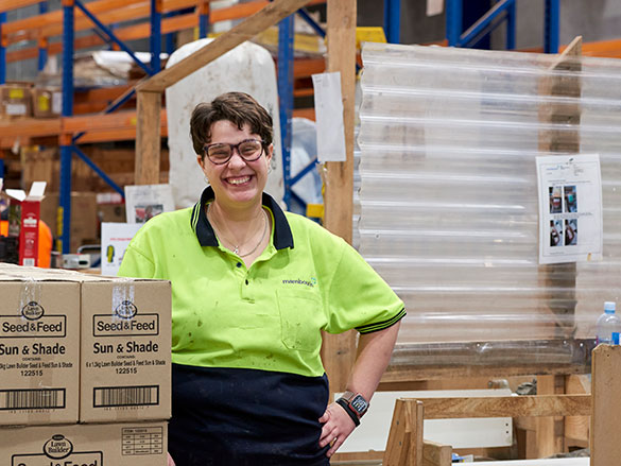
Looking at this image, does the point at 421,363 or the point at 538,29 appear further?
the point at 538,29

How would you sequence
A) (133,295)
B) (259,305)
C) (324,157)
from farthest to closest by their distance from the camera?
1. (324,157)
2. (259,305)
3. (133,295)

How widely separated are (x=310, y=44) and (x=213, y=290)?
5731 millimetres

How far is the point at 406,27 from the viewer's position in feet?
37.9

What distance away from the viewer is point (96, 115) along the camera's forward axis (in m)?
8.44

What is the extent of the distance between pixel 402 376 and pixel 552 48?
12.0 ft

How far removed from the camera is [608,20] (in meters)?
9.63

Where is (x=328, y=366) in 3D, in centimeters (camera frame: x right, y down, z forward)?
(7, 50, 349)

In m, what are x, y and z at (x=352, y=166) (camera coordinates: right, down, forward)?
(0.16, -0.26, 3.55)

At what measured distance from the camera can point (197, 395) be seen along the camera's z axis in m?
2.23

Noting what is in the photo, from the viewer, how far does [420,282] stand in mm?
3771

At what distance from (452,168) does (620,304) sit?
969mm

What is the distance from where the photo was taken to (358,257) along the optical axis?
253cm

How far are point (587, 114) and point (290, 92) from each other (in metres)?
2.40

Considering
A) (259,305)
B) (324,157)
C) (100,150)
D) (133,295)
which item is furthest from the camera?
(100,150)

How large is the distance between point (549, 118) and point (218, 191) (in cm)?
204

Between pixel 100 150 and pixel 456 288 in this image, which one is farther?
pixel 100 150

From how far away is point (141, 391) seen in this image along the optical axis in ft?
5.89

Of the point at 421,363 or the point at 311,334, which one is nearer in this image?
the point at 311,334

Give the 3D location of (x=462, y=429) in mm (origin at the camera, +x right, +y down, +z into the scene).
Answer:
(662, 856, 4038)

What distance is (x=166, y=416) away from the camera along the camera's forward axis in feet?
5.93

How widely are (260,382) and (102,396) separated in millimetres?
561

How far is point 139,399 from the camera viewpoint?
1.79m
